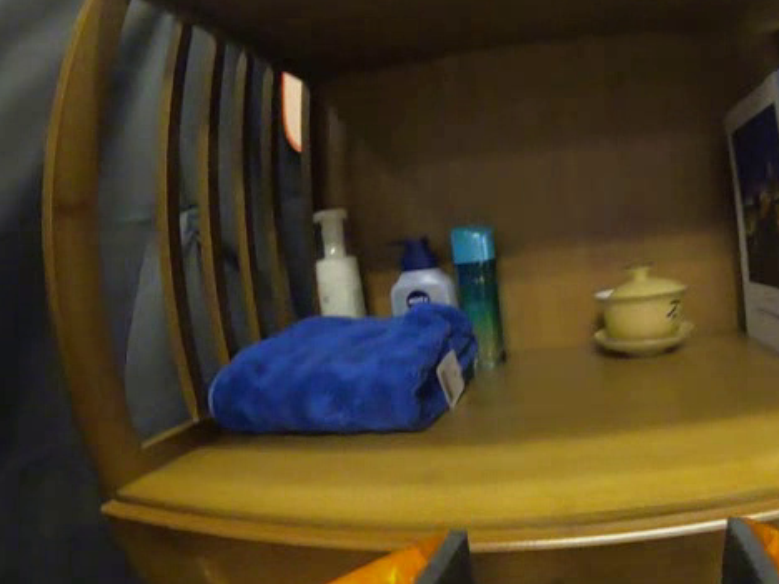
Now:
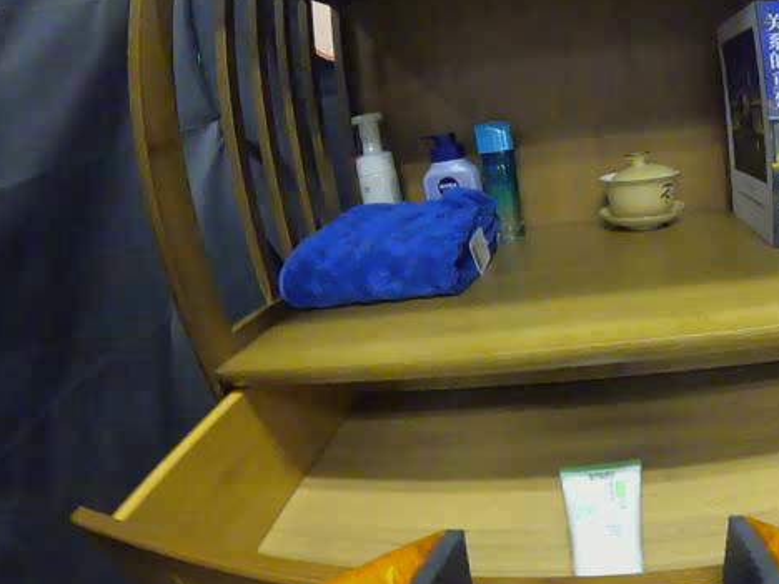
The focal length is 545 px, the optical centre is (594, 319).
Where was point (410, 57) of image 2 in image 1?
[384, 147]
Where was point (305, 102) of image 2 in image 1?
[260, 184]
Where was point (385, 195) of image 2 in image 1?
[346, 307]
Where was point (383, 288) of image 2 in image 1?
[327, 417]
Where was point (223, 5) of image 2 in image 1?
[176, 51]
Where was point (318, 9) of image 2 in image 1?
[289, 82]
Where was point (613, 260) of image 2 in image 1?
[612, 392]
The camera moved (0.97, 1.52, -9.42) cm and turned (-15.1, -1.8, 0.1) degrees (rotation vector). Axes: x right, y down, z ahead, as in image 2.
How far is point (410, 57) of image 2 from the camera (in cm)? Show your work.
Same point in image 1: (384, 147)
Lens distortion: too large to triangulate
Depth by eye ≈ 58.2 cm
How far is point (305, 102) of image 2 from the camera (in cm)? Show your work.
Same point in image 1: (260, 184)
Lens distortion: too large to triangulate
Depth by eye ≈ 48.9 cm
